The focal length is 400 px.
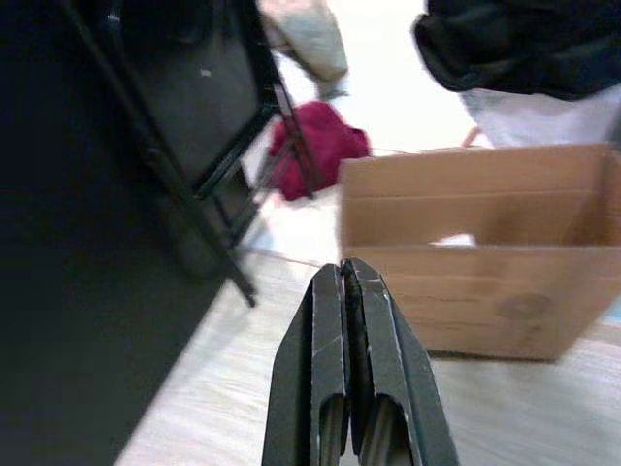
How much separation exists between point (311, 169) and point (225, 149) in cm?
32.7

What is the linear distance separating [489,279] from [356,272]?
51.0 cm

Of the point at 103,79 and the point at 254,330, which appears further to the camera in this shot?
the point at 254,330

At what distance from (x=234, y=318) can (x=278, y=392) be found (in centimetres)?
92.3

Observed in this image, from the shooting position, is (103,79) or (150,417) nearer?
(103,79)

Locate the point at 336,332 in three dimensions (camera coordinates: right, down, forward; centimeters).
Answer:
(0.4, 1.9, 7.4)

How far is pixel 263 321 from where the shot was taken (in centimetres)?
93.7

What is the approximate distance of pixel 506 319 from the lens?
63.6cm

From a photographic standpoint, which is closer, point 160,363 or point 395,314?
point 395,314

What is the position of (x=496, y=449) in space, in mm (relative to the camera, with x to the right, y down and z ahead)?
(325, 390, 700)

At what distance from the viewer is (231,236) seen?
3.219ft

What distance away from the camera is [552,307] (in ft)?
1.93

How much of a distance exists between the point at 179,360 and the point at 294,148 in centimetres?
59.8

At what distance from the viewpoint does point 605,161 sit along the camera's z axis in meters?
0.59

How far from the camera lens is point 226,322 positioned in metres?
0.95

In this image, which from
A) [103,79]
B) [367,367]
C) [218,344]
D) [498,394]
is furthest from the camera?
[218,344]

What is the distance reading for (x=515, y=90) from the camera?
75.2 cm

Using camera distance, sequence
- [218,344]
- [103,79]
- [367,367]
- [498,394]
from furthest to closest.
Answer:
[218,344], [498,394], [103,79], [367,367]

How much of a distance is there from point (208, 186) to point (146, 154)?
192 millimetres

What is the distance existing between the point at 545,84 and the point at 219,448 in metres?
0.92

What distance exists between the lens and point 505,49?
720 millimetres

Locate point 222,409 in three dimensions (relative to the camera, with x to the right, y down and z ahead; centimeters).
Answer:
(-18.8, 37.0, 81.8)

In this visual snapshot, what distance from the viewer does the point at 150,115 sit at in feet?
2.07
